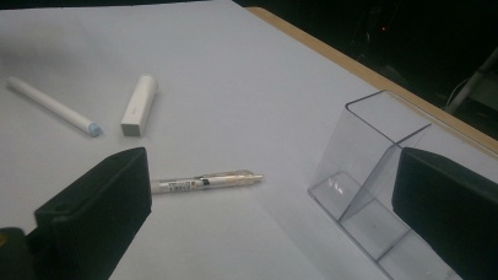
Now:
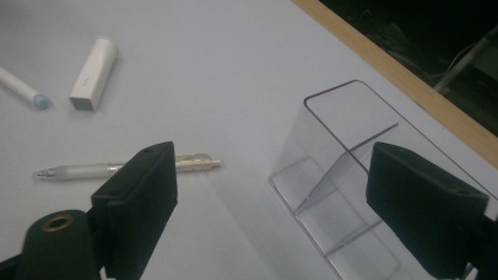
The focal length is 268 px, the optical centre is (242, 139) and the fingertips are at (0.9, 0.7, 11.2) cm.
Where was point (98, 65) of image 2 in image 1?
[144, 97]
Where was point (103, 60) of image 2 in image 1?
[147, 93]
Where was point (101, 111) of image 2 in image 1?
[146, 137]
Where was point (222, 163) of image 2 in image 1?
[263, 179]
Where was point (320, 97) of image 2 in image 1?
[359, 103]
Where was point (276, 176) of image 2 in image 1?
[315, 188]
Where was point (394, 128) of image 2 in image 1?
[429, 126]
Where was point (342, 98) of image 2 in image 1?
[377, 105]
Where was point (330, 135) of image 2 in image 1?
[375, 131]
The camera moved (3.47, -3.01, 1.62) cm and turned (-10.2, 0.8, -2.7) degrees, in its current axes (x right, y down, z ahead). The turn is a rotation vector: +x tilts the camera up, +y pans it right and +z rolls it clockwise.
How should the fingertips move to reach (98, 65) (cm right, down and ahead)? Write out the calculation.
Same point in image 1: (144, 97)
Lens distortion: small
Without the rotation = (144, 97) rotated by (10.2, -0.8, 2.7) degrees = (138, 41)
Disparity in x = 138 - 98 = 40 px
Pixels from centre = 138 - 242 = -104 px
Depth = (focal length * move right - pixels from centre * move ahead) / disparity = (268 * 3.47 - (-104) * 1.62) / 40 = (929.96 - (-168.48)) / 40 = 1098.44 / 40 = 27.5 cm
Right of the camera ≈ -14.9 cm
Down from the camera ≈ -7.7 cm
Offset = (right, down, depth) - fingertips = (-14.9, -7.7, 27.5) - (0.9, 0.7, 11.2) = (-15.8, -8.4, 16.3) cm
Between the fingers? no
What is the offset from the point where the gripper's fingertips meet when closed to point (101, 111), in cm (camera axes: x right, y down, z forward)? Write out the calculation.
Same point in image 1: (146, 137)
Lens distortion: small
Without the rotation = (146, 137) rotated by (10.2, -0.8, 2.7) degrees = (141, 84)
Disparity in x = 141 - 101 = 40 px
Pixels from centre = 141 - 242 = -101 px
Depth = (focal length * move right - pixels from centre * move ahead) / disparity = (268 * 3.47 - (-101) * 1.62) / 40 = (929.96 - (-163.62)) / 40 = 1093.58 / 40 = 27.3 cm
Right of the camera ≈ -14.6 cm
Down from the camera ≈ -2.9 cm
Offset = (right, down, depth) - fingertips = (-14.6, -2.9, 27.3) - (0.9, 0.7, 11.2) = (-15.5, -3.6, 16.1) cm
Between the fingers? no
